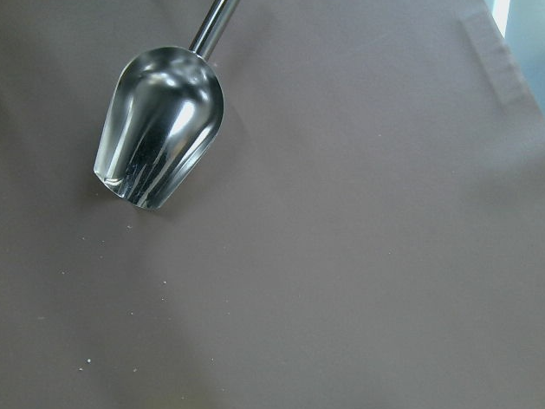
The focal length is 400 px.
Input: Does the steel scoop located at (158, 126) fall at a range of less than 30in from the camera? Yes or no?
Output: Yes.
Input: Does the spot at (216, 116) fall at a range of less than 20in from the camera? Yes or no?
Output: Yes.
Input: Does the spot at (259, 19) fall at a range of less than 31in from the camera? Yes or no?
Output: Yes.
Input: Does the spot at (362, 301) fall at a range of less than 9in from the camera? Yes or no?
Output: No.
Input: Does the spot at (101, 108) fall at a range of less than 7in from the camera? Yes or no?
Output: No.
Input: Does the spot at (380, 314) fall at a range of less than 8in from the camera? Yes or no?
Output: No.
